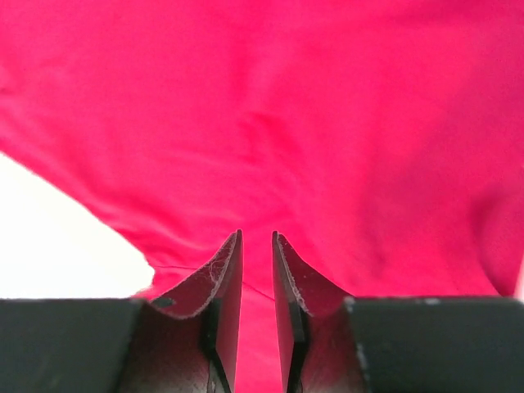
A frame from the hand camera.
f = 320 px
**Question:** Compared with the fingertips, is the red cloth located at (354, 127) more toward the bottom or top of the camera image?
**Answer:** top

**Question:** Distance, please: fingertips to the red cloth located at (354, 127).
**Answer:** ~11 cm

